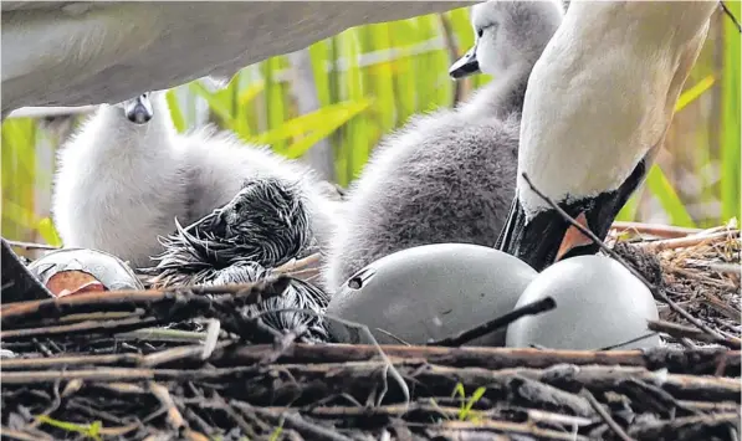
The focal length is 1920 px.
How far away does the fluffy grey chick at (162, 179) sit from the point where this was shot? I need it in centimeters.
It's about 129.8 cm away.

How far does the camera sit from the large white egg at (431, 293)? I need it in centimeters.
Estimated at 92.9 cm.

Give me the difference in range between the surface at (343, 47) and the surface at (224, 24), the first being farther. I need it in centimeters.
by 46.1 cm

